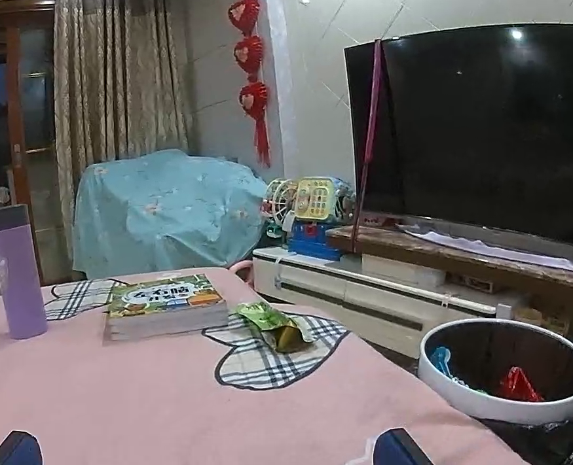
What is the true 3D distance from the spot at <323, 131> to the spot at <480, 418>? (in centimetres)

177.9 centimetres.

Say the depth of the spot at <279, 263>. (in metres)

1.763 metres.

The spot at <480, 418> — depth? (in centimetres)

30.0 centimetres.

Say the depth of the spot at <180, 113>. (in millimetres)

2655 millimetres.

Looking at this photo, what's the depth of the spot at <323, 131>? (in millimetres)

1959 millimetres.

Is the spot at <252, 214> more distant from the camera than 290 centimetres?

No.

